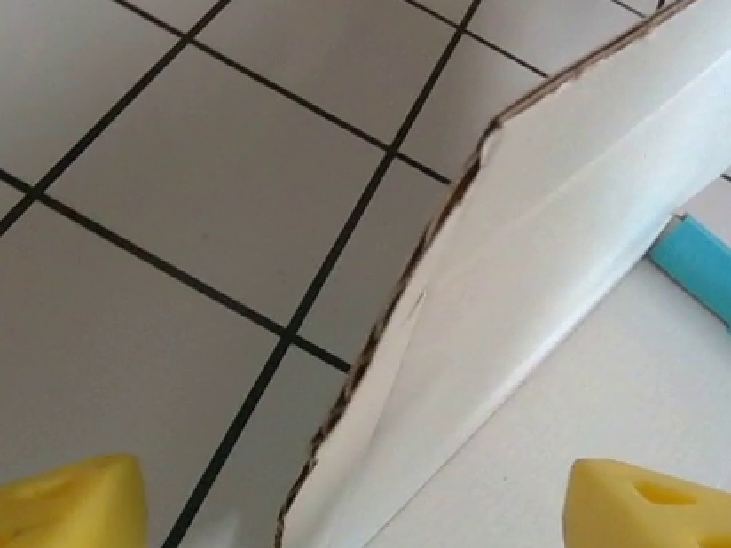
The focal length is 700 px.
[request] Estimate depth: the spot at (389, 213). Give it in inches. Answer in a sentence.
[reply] I'd estimate 11.0 inches.
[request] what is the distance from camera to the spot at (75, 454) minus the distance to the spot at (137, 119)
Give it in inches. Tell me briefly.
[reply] Estimated -2.5 inches.
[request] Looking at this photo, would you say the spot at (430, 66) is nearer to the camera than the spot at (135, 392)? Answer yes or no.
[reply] no
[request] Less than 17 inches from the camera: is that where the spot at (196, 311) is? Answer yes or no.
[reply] yes
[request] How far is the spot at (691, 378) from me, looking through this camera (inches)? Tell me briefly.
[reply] Somewhere near 11.3 inches.
